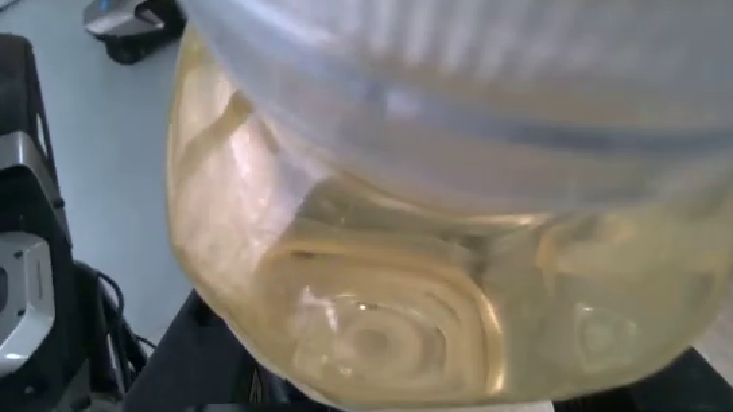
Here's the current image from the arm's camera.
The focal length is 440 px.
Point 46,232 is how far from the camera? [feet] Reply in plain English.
It's roughly 1.4 ft from the lens.
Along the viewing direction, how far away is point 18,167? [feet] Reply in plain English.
1.4 ft or so.
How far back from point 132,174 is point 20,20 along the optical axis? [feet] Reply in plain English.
About 2.2 ft further away.
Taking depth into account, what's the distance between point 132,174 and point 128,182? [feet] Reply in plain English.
Around 0.1 ft, point to point.
